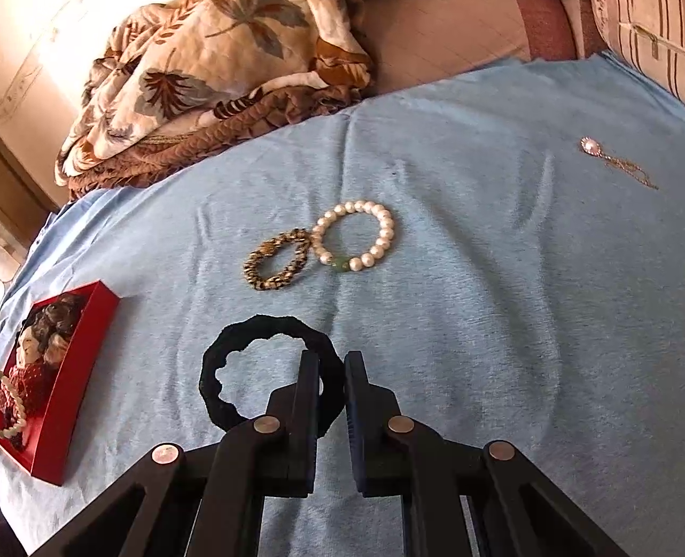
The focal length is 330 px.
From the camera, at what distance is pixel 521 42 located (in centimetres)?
33.9

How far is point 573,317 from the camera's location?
0.150 m

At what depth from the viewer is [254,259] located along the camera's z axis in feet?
0.877

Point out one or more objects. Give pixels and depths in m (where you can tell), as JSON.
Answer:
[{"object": "blue cloth", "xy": [518, 306], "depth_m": 0.169}, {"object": "pearl bracelet", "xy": [359, 237]}, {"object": "chain", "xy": [615, 161]}, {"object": "black fabric ring", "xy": [230, 376]}, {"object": "brown-gold bracelet", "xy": [278, 260]}]

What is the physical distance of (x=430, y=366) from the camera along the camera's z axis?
0.170 m

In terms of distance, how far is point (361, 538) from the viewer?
0.401 feet

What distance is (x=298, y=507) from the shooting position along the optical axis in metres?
0.141

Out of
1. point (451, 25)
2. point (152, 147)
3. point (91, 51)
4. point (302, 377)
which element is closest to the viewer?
point (302, 377)

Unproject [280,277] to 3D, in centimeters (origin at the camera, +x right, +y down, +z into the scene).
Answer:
(-4.6, -0.1, 24.3)

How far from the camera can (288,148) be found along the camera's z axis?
0.383 meters

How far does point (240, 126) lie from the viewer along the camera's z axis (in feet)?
1.468

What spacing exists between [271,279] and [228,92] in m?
0.335

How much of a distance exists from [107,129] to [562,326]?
0.685 m

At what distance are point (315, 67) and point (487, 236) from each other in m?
0.375

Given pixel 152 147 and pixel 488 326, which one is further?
pixel 152 147

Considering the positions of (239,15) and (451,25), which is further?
(451,25)

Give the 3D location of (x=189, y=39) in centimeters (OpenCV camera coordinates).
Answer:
(-21.2, -33.9, 33.5)

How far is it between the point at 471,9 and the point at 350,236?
1.307ft
